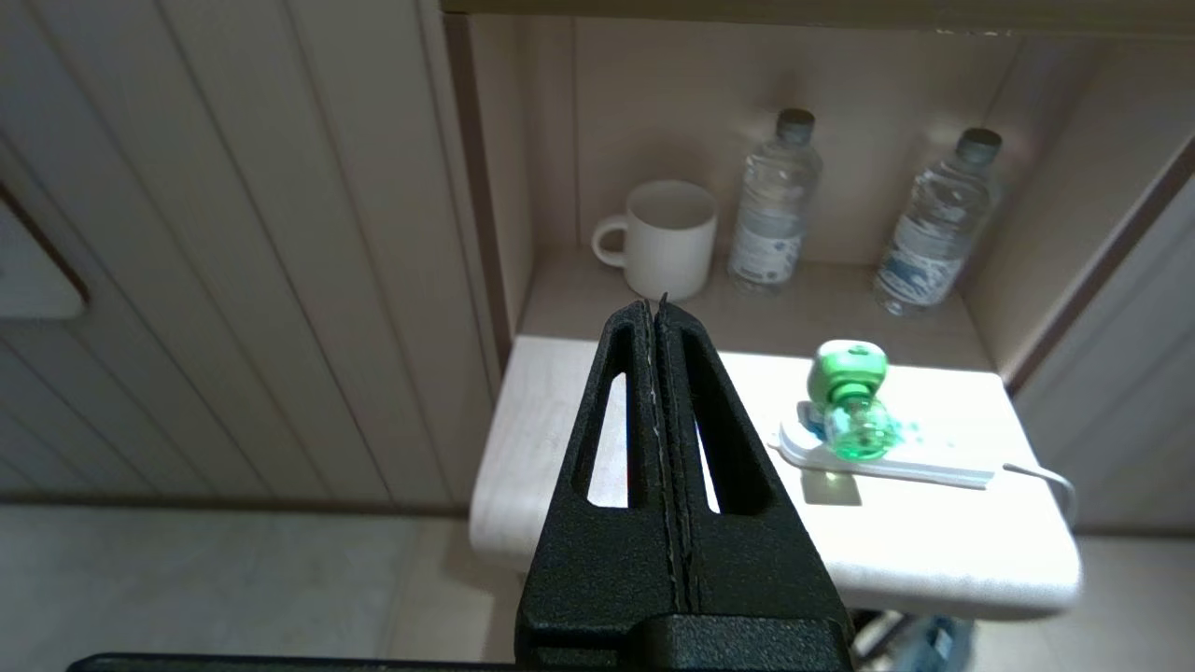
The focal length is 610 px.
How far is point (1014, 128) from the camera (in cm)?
53.9
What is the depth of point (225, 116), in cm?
63.3
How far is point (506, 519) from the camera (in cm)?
47.2
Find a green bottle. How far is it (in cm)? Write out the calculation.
Location: (848, 371)
Edge pixels: (842, 340), (860, 460)
Size in pixels = √((860 − 842)² + (460 − 340)²) = 121 px
Physical size ≈ 8.7 cm
Distance from the camera = focal length × physical size ÷ size in pixels = 610 × 8.7 ÷ 121 = 43.9 cm
